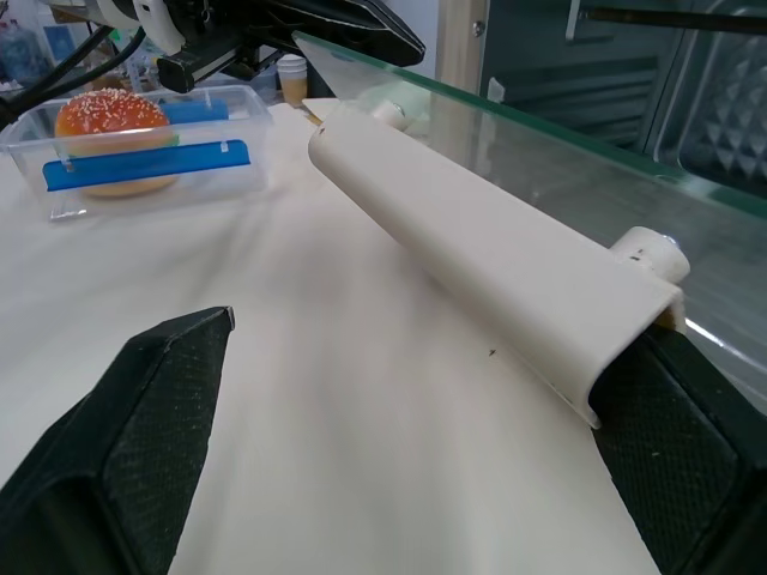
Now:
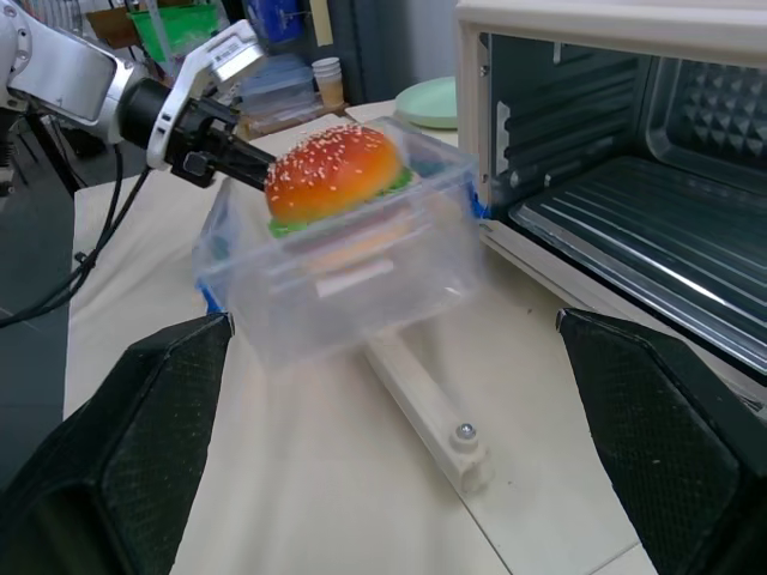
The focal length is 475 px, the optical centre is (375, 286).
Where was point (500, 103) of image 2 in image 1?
[493, 80]
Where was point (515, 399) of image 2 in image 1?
[487, 506]
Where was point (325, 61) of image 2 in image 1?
[291, 57]
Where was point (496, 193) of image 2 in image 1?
hidden
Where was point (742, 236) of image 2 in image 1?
out of view
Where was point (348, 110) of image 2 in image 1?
[305, 103]
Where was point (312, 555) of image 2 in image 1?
out of view
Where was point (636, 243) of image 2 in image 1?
hidden
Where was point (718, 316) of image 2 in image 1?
out of view
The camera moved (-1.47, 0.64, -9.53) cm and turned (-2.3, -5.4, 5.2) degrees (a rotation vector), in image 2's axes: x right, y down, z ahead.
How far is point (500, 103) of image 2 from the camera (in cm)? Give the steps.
Match in image 1: (493, 80)
Lens distortion: small
With the camera's turn undone = (493, 80) rotated by (2.3, 5.4, -5.2) degrees = (523, 39)
Parallax in y = 39 − 103 = -64 px
Pixels from centre = 39 − 286 = -247 px
Depth = (focal length × move down − pixels from centre × move ahead) / parallax = (475 × 0.64 − (-247) × (-9.53)) / (-64) = (304 − 2353.91) / (-64) = -2049.91 / (-64) = 32.0 cm
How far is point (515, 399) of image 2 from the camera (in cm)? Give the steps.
Match in image 1: (487, 506)
Lens distortion: small
With the camera's turn undone = (487, 506) rotated by (2.3, 5.4, -5.2) degrees = (552, 476)
Parallax in y = 476 − 399 = 77 px
Pixels from centre = 476 − 286 = 190 px
Depth = (focal length × move down − pixels from centre × move ahead) / parallax = (475 × 0.64 − 190 × (-9.53)) / 77 = (304 − (-1810.7)) / 77 = 2114.7 / 77 = 27.5 cm
